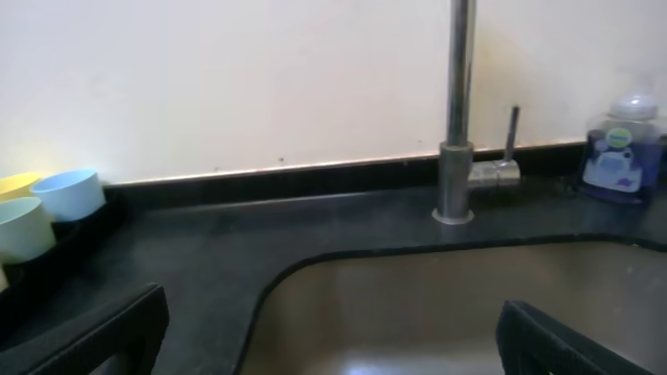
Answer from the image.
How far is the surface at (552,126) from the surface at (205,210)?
534 millimeters

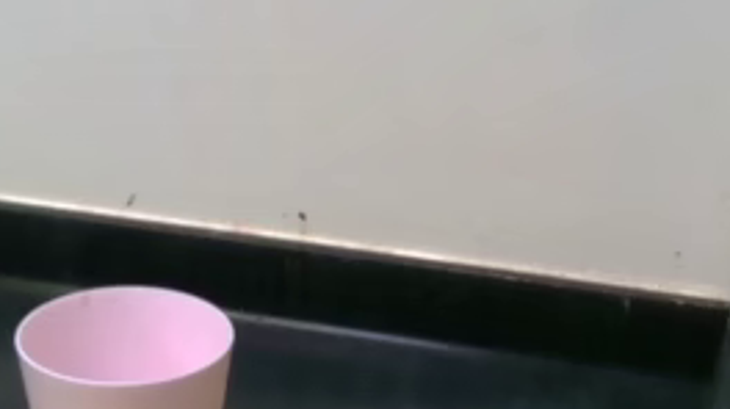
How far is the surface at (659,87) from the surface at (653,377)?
155 millimeters

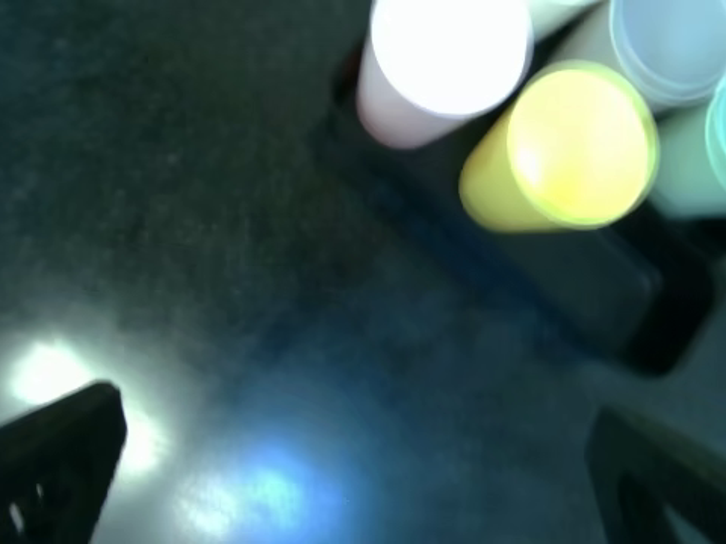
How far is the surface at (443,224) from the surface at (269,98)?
127 millimeters

